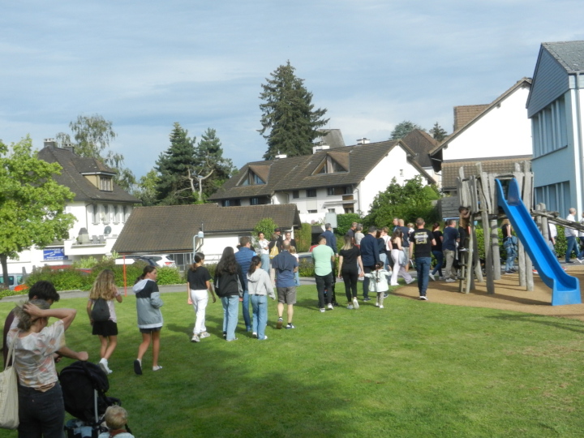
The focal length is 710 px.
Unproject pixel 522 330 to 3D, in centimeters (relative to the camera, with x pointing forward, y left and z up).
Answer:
(1289, -420, -203)

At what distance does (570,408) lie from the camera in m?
8.01

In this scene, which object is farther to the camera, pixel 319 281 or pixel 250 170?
pixel 250 170

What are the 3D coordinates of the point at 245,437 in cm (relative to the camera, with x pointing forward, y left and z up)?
(790, 52, -244)

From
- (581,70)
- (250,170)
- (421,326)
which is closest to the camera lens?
(421,326)

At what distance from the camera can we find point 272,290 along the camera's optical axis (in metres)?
14.1

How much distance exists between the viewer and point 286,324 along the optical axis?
15.6 metres

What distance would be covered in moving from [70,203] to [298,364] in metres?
54.7

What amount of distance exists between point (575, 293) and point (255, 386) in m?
8.69

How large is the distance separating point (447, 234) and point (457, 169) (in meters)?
27.2

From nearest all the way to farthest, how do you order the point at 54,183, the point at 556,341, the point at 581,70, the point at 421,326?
the point at 556,341 → the point at 421,326 → the point at 581,70 → the point at 54,183

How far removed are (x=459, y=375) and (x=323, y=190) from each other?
200ft

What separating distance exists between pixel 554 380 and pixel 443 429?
249 cm

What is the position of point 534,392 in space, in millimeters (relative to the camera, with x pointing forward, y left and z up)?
(8789, -3013, -2148)

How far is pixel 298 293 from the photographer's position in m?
22.1

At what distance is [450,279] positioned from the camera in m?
22.0

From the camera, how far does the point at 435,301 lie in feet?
58.3

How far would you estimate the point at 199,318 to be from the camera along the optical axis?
14078 mm

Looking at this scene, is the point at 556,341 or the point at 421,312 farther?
the point at 421,312

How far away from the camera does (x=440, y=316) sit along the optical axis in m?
15.2

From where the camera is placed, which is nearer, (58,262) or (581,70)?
(581,70)

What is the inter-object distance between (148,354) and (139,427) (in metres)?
4.80

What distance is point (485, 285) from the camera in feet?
66.6
